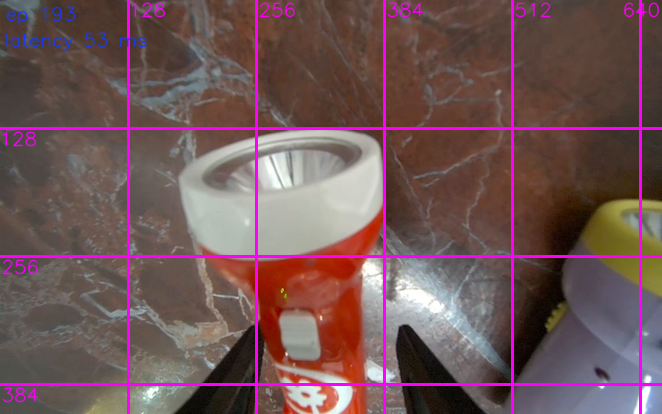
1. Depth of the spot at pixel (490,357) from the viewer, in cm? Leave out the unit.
11.4
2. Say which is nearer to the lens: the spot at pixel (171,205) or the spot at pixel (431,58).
spot at pixel (431,58)
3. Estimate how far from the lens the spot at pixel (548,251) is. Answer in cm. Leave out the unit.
9.0
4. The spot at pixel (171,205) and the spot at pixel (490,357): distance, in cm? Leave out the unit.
16.2
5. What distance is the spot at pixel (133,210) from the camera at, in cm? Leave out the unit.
9.7
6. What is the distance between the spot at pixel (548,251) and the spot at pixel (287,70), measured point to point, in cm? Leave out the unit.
11.5
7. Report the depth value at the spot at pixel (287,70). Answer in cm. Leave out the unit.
7.3
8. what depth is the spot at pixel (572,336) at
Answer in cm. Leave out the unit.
7.9
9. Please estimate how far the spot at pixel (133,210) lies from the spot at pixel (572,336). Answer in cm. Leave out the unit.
17.1
